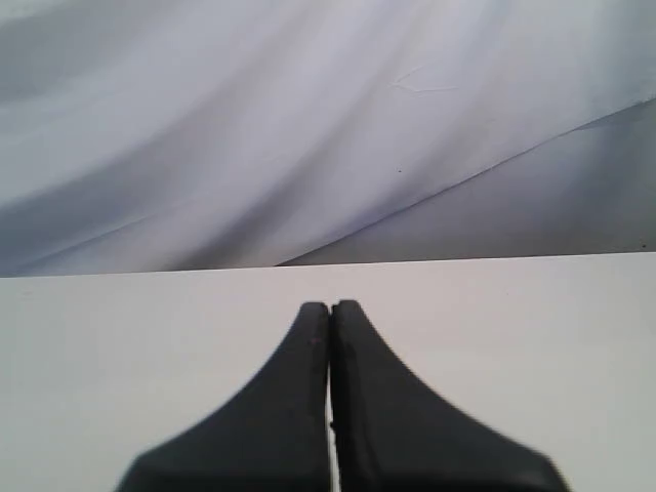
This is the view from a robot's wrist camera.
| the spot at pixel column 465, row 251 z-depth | 106.3 cm. |
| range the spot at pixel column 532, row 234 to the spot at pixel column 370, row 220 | 34.7 cm. |
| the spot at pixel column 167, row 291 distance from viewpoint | 66.5 cm. |
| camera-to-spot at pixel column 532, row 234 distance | 105.9 cm. |
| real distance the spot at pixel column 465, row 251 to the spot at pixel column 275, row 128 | 47.4 cm. |
